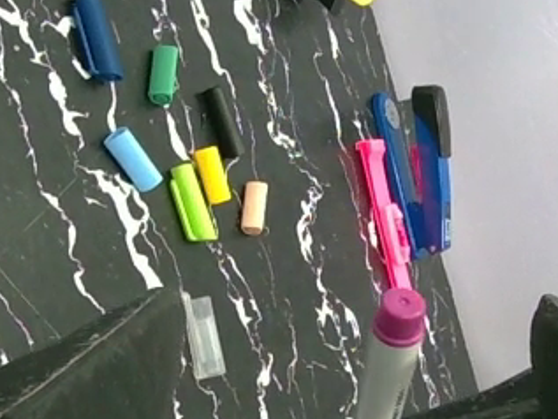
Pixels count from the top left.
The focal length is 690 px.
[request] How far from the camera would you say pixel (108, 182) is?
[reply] About 32.8cm.
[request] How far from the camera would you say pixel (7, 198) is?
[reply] About 28.2cm.
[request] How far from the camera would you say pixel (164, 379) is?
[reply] About 13.7cm.
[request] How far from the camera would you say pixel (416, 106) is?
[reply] About 59.3cm.
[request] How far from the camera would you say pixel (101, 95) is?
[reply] About 33.8cm.
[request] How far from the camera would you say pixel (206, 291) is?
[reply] About 36.8cm.
